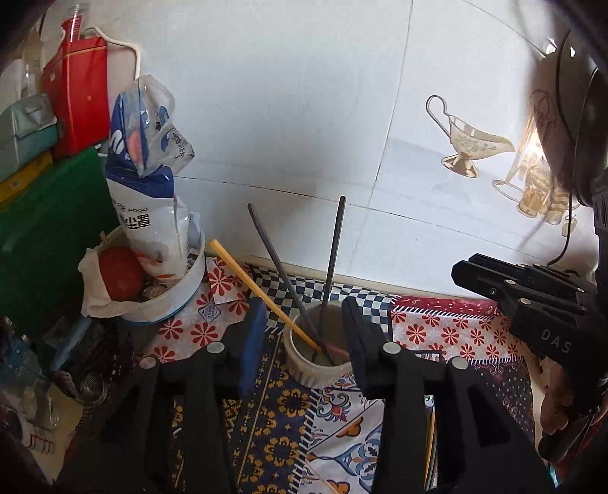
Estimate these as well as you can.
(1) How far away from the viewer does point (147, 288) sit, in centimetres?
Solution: Approximately 26.4 centimetres.
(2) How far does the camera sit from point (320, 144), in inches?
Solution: Its depth is about 9.7 inches.
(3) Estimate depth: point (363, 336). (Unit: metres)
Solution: Estimated at 0.089 metres.
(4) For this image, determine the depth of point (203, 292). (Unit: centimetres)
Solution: The depth is 35.0 centimetres.
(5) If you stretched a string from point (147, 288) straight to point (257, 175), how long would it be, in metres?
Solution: roughly 0.216 metres
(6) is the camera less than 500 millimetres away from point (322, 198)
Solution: yep
